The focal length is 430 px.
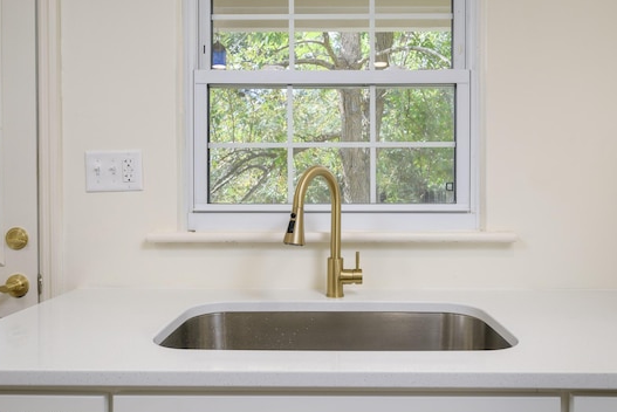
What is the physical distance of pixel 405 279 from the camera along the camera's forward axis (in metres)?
1.30

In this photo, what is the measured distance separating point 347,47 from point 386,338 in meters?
0.91

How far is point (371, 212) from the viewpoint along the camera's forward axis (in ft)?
4.40

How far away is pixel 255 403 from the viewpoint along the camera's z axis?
74 centimetres

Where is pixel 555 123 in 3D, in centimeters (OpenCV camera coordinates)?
(74, -25, 125)

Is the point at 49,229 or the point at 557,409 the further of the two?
the point at 49,229

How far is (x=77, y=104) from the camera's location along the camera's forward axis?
4.34ft

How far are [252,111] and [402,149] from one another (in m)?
0.50

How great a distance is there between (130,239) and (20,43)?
670 mm

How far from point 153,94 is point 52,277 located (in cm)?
63

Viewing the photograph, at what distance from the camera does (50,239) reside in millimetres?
1334

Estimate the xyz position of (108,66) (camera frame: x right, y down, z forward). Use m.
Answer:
(-0.60, -0.42, 1.31)

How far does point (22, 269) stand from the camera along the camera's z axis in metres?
1.34

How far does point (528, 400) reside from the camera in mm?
713

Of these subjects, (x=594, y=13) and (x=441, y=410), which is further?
(x=594, y=13)

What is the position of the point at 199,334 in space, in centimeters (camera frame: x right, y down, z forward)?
(-29, 34, 116)

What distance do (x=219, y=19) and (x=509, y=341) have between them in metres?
1.24

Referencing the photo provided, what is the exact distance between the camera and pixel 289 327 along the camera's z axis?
1195 millimetres

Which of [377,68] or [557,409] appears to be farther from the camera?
[377,68]

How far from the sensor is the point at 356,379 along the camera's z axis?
706mm

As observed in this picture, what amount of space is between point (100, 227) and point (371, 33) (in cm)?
104
